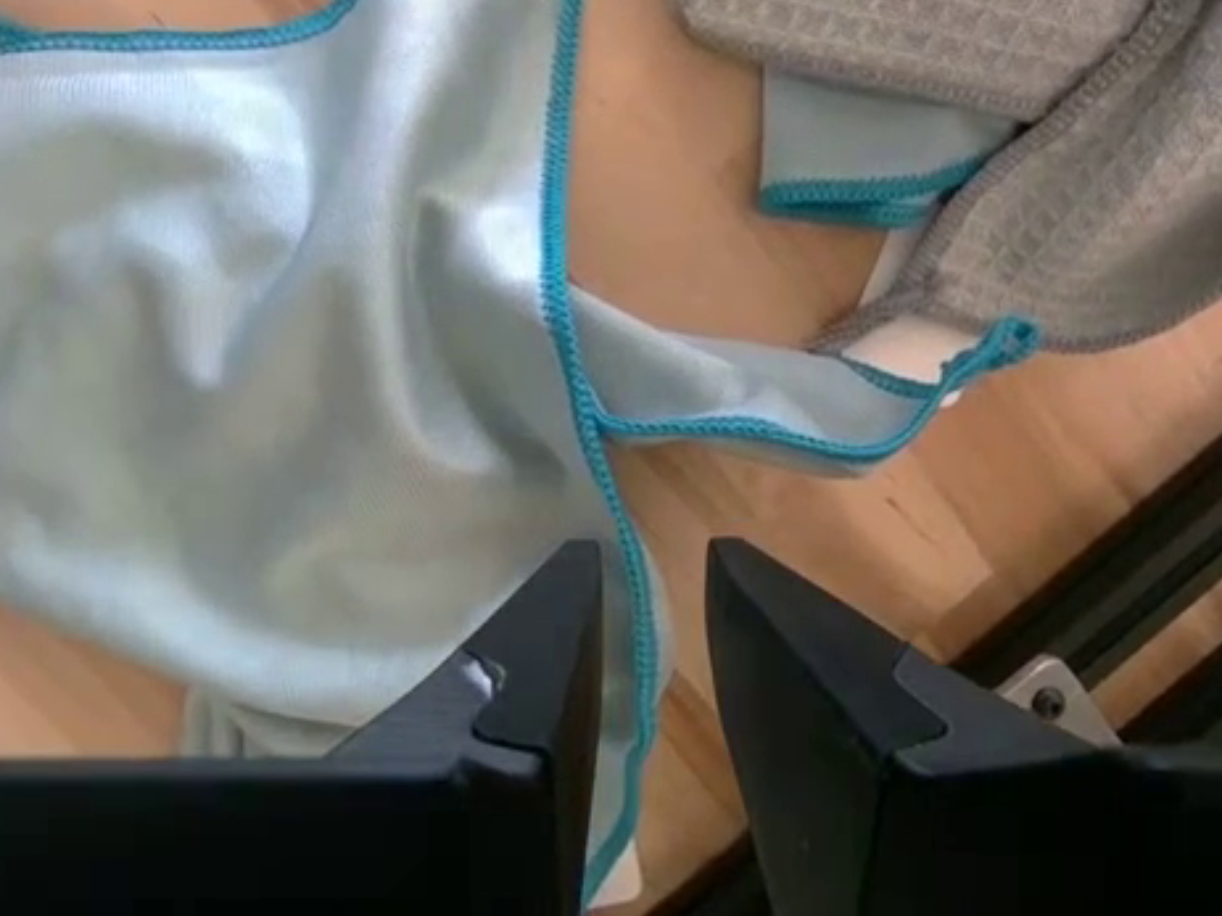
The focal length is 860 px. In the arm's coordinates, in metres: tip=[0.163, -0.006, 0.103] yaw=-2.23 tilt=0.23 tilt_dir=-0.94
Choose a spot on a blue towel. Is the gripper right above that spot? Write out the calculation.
Blue towel: at (149, 365)
Going straight down, the gripper lands at: (623, 482)
Error right in the image ~ -0.103 m
Error up in the image ~ 0.023 m
Image right, in the arm's axes = (cos(yaw), sin(yaw)) = (cos(-2.23), sin(-2.23)) = (-0.612, -0.790)
Image up, in the arm's axes = (-sin(yaw), cos(yaw)) = (0.790, -0.612)
Move = error right * image right + error up * image up = -0.103 * (-0.612, -0.790) + 0.023 * (0.790, -0.612) = (0.081, 0.067) m
New position = tip + move = (0.163, -0.006) + (0.081, 0.067) = (0.244, 0.061) m
Distance to move = sqrt(0.081**2 + 0.067**2) = 0.105 m
Lined up (within 0.02 m)? 0.105 >= 0.02, so no
